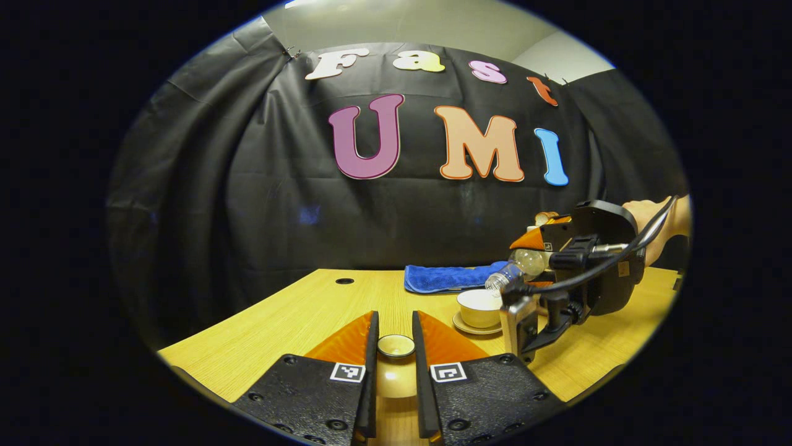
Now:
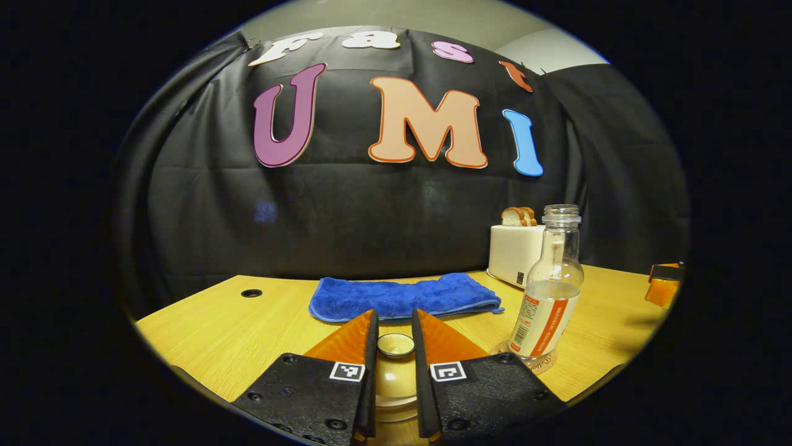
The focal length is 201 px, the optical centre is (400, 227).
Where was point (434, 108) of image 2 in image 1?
[483, 133]
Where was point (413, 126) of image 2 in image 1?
[470, 150]
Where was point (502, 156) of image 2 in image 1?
[534, 170]
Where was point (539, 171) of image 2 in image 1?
[565, 181]
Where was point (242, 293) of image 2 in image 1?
[337, 281]
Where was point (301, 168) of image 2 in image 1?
[385, 180]
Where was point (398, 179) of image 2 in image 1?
[459, 191]
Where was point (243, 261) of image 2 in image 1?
[325, 256]
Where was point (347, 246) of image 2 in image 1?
[421, 242]
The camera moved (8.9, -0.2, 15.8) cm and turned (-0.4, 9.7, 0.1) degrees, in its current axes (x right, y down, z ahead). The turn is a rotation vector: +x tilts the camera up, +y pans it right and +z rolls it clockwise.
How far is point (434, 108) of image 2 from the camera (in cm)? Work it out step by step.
Same point in image 1: (483, 133)
Lens distortion: too large to triangulate
Estimated depth ≈ 43.8 cm
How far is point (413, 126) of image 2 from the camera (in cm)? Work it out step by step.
Same point in image 1: (470, 150)
Lens distortion: too large to triangulate
Estimated depth ≈ 42.6 cm
